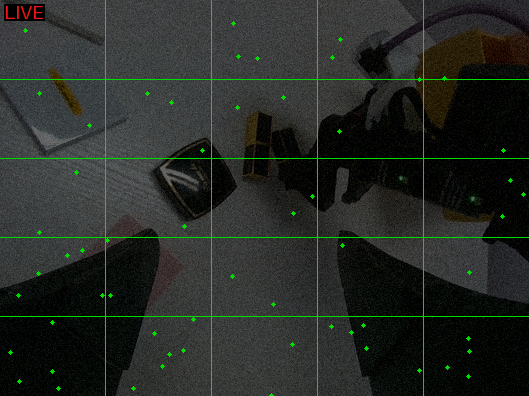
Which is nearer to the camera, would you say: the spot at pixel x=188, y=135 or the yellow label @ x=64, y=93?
the yellow label @ x=64, y=93
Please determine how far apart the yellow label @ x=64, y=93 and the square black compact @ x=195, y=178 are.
approximately 13.2 cm
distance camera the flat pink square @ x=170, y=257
approximately 30.4 cm
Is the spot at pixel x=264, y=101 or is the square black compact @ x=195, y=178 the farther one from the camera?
the spot at pixel x=264, y=101
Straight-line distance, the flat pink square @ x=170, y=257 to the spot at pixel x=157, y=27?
approximately 23.3 cm
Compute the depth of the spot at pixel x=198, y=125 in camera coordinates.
approximately 34.5 cm
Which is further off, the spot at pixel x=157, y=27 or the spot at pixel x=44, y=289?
the spot at pixel x=157, y=27
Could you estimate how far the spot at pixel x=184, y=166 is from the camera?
approximately 31.1 cm
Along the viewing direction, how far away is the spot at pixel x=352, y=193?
approximately 32.4 cm
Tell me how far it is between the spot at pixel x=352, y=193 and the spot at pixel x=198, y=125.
approximately 17.5 cm
